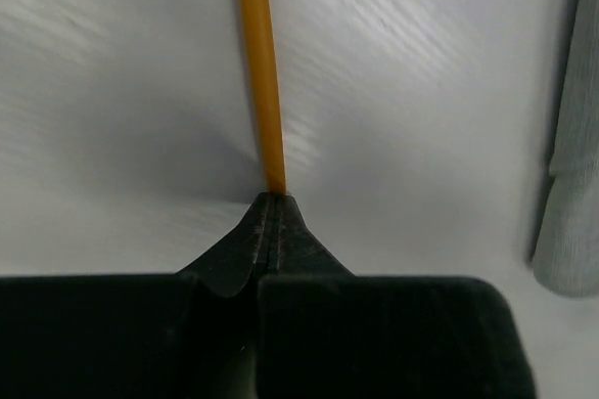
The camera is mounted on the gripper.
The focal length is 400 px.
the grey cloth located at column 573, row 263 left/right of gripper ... Right.
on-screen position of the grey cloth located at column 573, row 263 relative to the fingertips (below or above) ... Below.
